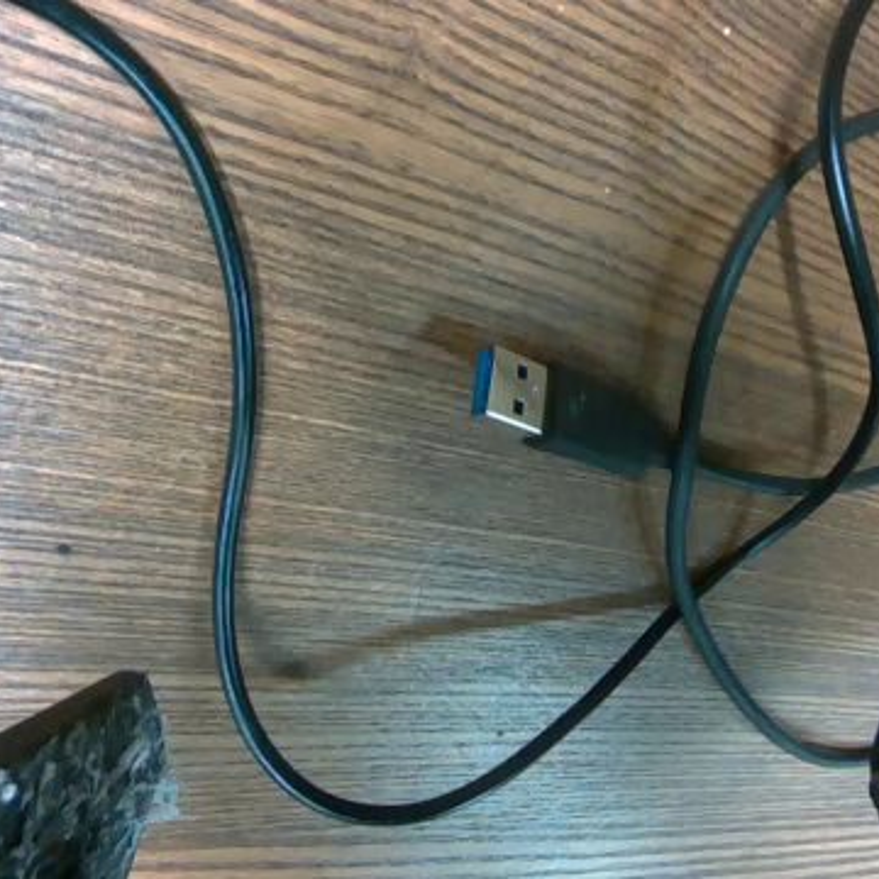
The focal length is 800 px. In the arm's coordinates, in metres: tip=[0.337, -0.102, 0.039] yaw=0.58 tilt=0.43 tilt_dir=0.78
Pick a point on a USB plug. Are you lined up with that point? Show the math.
USB plug: pixel (589, 423)
Where the gripper would land: (400, 531)
Offset right in the image ≈ 0.037 m
Offset up in the image ≈ 0.016 m
Image right, in the arm's axes = (cos(yaw), sin(yaw)) = (cos(0.58), sin(0.58)) = (0.836, 0.548)
Image up, in the arm's axes = (-sin(yaw), cos(yaw)) = (-0.548, 0.836)
Move = offset right × image right + offset up × image up = 0.037 × (0.836, 0.548) + 0.016 × (-0.548, 0.836) = (0.022, 0.034) m
Goal = tip + move = (0.337, -0.102) + (0.022, 0.034) = (0.359, -0.068) m
Distance to move = √(0.022² + 0.034²) = 0.040 m
Lined up (within 0.02 m)? 0.040 ≥ 0.02, so no
